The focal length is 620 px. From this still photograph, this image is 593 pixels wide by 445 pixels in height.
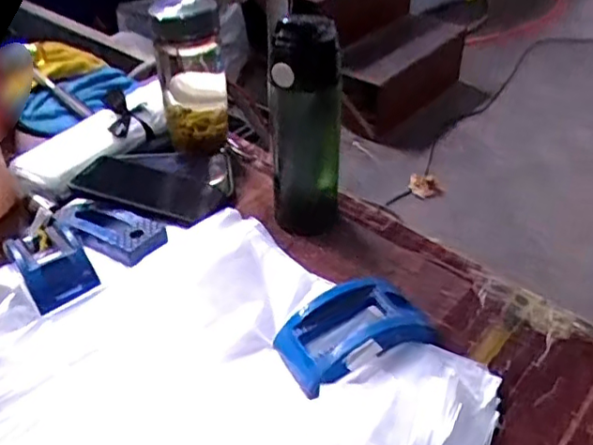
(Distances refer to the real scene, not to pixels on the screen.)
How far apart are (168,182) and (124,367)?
0.29 metres

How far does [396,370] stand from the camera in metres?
0.49

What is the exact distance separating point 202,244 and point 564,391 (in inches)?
13.42

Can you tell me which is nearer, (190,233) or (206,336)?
(206,336)

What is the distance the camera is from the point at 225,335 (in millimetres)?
532

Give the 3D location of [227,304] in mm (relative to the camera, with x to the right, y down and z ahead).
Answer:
(-61, 73, 549)

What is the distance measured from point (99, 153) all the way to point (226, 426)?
1.258ft

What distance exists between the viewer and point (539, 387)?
1.698 ft

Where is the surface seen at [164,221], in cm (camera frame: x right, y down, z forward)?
(-13.8, -0.1, 64.9)

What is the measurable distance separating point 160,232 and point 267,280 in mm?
128

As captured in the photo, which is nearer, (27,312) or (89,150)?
(27,312)

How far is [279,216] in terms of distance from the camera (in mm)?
679

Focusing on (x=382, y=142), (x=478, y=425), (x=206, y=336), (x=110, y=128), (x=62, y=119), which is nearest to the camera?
(x=478, y=425)

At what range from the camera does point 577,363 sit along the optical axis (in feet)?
1.72

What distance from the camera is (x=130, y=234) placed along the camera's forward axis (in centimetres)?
62.3

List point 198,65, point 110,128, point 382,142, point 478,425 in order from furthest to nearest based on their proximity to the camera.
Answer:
point 382,142, point 110,128, point 198,65, point 478,425

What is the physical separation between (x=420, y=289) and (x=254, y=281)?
164 mm

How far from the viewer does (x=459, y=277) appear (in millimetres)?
618

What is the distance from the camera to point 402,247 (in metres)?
0.66

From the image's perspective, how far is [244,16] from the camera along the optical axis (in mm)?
2496

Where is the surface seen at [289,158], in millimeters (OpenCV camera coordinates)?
(-7, -65, 628)

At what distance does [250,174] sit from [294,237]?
0.12 m

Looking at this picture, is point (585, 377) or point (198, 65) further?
point (198, 65)
